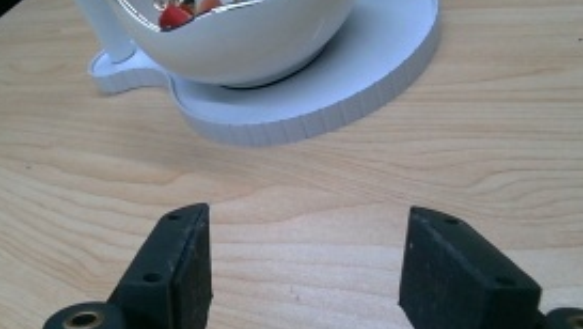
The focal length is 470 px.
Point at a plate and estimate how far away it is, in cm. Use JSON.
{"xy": [353, 71], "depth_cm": 24.1}
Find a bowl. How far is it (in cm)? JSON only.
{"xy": [246, 35], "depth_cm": 21.1}
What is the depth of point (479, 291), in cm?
7.4
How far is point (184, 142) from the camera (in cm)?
27.6
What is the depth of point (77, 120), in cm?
34.0
